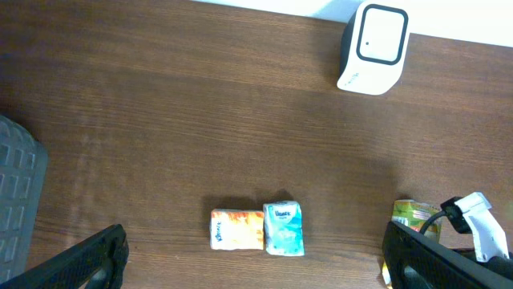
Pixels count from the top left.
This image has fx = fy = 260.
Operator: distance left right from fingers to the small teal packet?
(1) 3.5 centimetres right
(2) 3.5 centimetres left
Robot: (1) 3.5 centimetres right
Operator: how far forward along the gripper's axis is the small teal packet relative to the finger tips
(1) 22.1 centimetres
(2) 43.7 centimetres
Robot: (1) 22.1 centimetres
